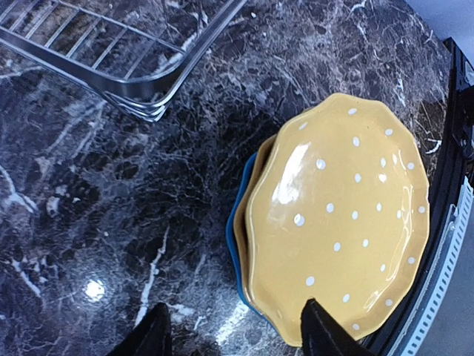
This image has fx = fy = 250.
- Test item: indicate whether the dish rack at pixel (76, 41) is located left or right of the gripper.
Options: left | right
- left
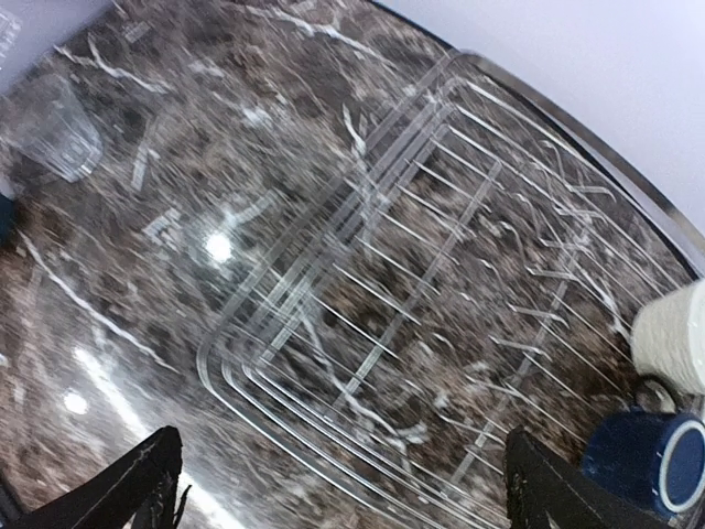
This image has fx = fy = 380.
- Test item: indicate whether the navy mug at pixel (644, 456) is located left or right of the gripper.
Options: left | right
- right
